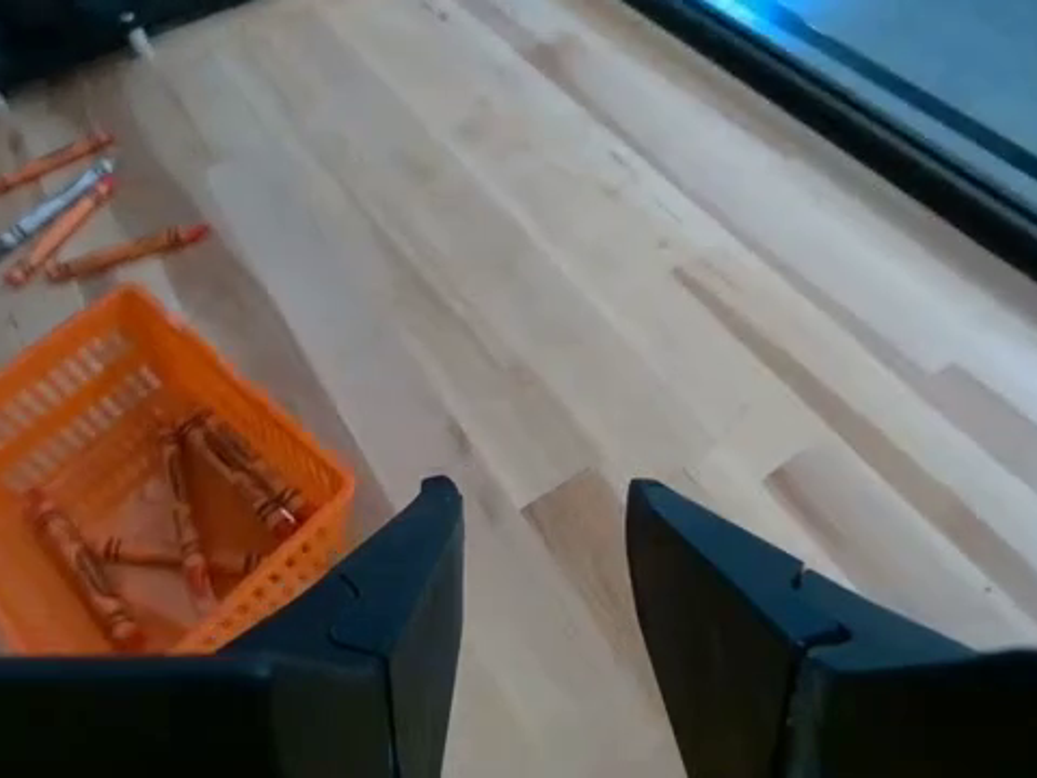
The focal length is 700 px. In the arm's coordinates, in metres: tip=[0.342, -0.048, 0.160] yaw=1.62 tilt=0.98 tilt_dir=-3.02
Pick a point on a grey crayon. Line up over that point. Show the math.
Grey crayon: pixel (35, 219)
Going straight down, the gripper lands at: (565, 718)
Error right in the picture: about -0.293 m
Error up in the picture: about 0.267 m
Picture right, in the arm's axes = (cos(yaw), sin(yaw)) = (cos(1.62), sin(1.62)) = (-0.049, 0.999)
Picture up, in the arm's axes = (-sin(yaw), cos(yaw)) = (-0.999, -0.049)
Move = error right * picture right + error up * picture up = -0.293 * (-0.049, 0.999) + 0.267 * (-0.999, -0.049) = (-0.252, -0.306) m
Target = tip + move = (0.342, -0.048) + (-0.252, -0.306) = (0.090, -0.354) m
Distance to move = sqrt((-0.252)^2 + (-0.306)^2) = 0.396 m
Already lined up (within 0.02 m)? 0.396 >= 0.02, so no
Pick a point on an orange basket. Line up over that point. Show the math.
Orange basket: pixel (50, 428)
Going straight down, the gripper lands at: (565, 718)
Error right in the picture: about -0.215 m
Error up in the picture: about 0.111 m
Picture right, in the arm's axes = (cos(yaw), sin(yaw)) = (cos(1.62), sin(1.62)) = (-0.049, 0.999)
Picture up, in the arm's axes = (-sin(yaw), cos(yaw)) = (-0.999, -0.049)
Move = error right * picture right + error up * picture up = -0.215 * (-0.049, 0.999) + 0.111 * (-0.999, -0.049) = (-0.100, -0.220) m
Target = tip + move = (0.342, -0.048) + (-0.100, -0.220) = (0.242, -0.268) m
Distance to move = sqrt((-0.100)^2 + (-0.220)^2) = 0.242 m
Already lined up (within 0.02 m)? 0.242 >= 0.02, so no
